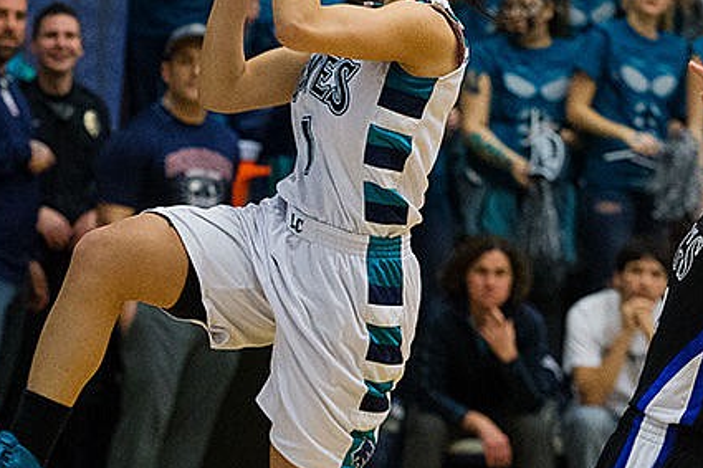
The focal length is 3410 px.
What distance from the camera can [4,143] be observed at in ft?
45.2

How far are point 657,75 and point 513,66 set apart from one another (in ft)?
2.33

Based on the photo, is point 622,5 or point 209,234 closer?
point 209,234

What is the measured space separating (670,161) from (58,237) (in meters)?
2.75

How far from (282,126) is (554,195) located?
1376 millimetres

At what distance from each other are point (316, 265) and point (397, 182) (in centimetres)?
28

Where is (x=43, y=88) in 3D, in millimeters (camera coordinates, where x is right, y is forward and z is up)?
(-1325, 14663, 627)

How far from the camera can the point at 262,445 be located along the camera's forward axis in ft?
50.7

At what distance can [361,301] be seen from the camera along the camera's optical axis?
313 inches

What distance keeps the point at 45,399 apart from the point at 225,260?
537 mm

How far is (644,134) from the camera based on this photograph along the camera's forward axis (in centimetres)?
1533

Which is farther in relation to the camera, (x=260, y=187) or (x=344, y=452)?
(x=260, y=187)

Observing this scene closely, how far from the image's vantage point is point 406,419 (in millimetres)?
14307

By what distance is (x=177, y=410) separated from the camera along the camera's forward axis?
14.4 metres

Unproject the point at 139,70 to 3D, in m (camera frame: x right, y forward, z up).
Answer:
(-1.01, 16.22, 0.78)

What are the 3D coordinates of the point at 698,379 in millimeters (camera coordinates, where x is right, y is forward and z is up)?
(707, 6970, -296)

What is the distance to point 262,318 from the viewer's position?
8025 mm

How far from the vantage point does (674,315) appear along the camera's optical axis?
7.11 m

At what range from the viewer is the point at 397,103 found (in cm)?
794

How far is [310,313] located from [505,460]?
6364mm

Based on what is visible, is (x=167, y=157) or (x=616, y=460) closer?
(x=616, y=460)
